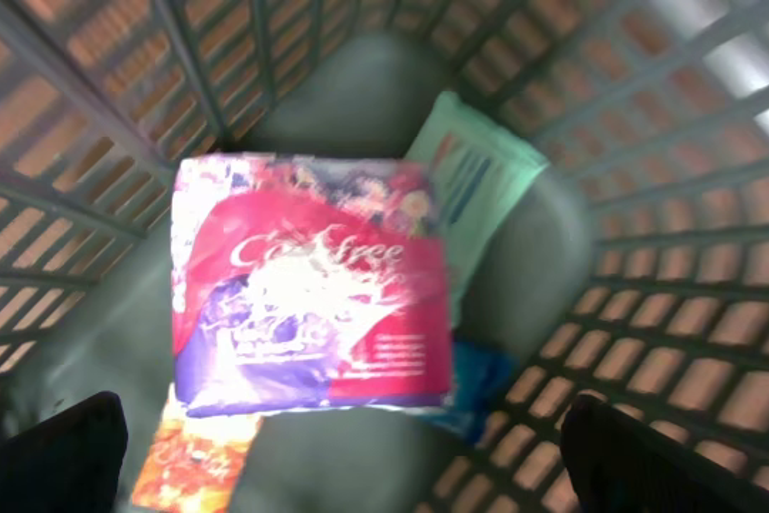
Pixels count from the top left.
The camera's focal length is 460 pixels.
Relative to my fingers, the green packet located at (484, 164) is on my right.
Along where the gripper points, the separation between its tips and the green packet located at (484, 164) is 21 cm.
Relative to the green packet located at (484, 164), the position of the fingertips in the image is lower.
